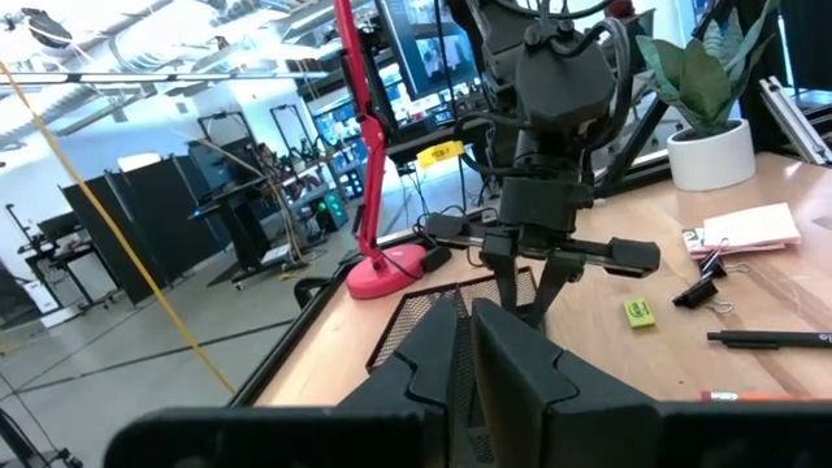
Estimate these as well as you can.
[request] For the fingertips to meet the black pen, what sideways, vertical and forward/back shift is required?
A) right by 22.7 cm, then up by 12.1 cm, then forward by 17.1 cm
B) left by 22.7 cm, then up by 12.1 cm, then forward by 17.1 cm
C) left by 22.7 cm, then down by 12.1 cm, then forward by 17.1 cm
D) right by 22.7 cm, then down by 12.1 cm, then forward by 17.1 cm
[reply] D
